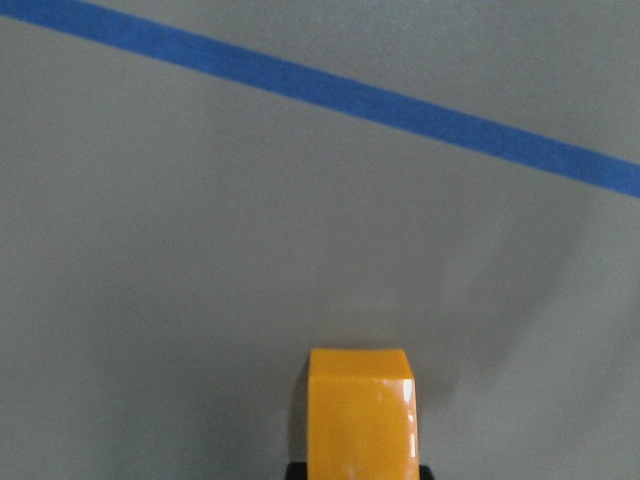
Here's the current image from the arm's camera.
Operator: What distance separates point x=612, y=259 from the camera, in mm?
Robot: 155 mm or so.
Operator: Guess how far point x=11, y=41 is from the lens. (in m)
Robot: I'd say 0.135 m.
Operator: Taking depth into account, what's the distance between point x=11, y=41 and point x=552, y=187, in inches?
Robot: They're about 6.7 in apart.
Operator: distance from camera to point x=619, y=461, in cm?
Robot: Roughly 17.2 cm from the viewpoint.
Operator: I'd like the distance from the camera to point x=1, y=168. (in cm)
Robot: It's roughly 14.2 cm from the lens.
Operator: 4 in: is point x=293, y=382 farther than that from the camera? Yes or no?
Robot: yes
